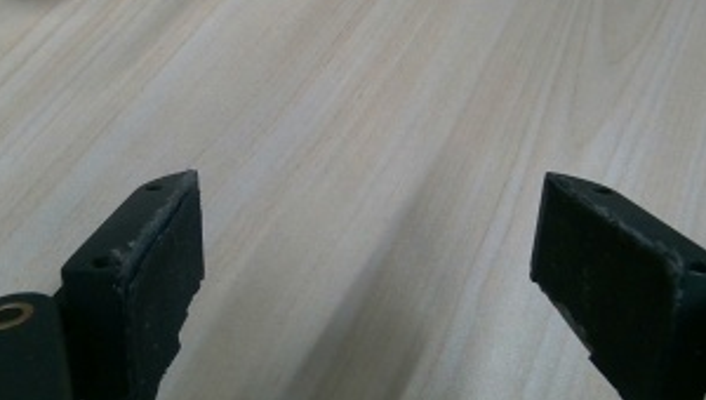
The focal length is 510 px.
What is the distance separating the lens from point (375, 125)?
0.153 metres

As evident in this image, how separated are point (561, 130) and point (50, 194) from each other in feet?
0.495

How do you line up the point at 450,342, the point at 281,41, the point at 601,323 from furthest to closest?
1. the point at 281,41
2. the point at 450,342
3. the point at 601,323

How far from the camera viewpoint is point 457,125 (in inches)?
6.26

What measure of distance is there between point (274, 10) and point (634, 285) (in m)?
0.133

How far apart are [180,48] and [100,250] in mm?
100

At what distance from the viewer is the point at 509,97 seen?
0.547 feet

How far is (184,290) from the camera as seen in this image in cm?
8.6

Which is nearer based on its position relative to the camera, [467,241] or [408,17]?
[467,241]

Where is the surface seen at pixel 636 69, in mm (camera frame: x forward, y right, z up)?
(182, 99, 46)

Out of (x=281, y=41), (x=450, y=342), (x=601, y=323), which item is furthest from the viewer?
(x=281, y=41)

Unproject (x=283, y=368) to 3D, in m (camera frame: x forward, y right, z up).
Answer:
(0.125, -0.017, -0.041)

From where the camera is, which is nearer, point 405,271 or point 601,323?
point 601,323

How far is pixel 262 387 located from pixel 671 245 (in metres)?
0.093

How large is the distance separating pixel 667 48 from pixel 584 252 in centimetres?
15.2

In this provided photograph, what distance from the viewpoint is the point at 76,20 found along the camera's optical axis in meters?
0.146

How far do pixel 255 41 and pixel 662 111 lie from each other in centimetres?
13.8

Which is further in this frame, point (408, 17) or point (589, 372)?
point (408, 17)

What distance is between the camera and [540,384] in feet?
0.444

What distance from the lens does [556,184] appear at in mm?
82

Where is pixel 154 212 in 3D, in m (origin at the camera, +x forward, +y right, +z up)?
(0.077, -0.030, -0.002)

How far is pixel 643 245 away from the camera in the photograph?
64 millimetres

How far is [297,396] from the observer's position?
0.404ft
